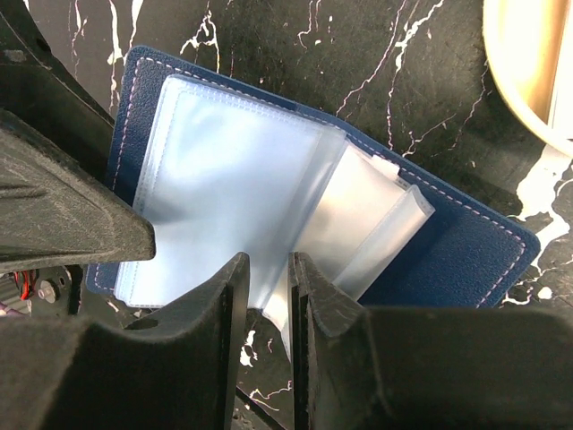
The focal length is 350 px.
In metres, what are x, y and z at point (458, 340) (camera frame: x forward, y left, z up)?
(0.033, -0.016, -0.011)

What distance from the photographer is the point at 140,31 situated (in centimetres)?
17.9

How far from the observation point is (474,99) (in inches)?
4.60

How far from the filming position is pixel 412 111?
12.7 cm

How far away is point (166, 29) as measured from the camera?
0.170 metres

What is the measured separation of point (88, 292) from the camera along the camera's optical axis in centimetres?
27.1

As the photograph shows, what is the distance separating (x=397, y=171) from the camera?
0.411ft

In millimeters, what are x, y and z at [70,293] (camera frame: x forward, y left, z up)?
(273, 170, -59)

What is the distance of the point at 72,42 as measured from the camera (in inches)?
8.09

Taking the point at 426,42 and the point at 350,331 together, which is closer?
the point at 350,331

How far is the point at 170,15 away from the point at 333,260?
0.454ft

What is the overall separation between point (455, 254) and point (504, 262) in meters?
0.016

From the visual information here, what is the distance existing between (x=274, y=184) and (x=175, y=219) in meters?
0.038

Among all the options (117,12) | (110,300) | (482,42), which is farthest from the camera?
(110,300)

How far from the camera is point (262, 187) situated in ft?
0.433

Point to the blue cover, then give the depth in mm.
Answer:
(466, 252), 125 mm

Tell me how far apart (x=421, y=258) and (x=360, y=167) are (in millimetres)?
42

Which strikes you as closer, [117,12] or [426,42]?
[426,42]
